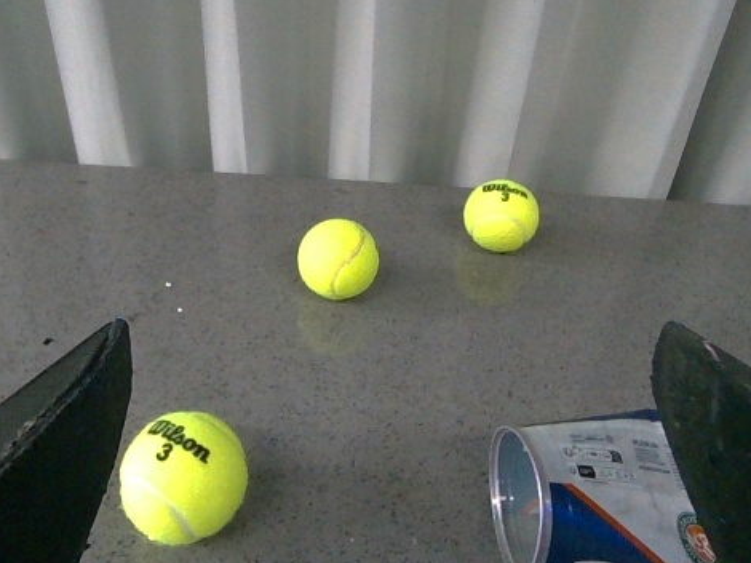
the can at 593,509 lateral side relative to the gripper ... Right.
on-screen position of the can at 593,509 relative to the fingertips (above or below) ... Below.
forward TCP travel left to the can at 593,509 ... 11 cm.
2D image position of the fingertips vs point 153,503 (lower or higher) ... Higher.
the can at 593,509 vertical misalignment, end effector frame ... Down: 20 cm.
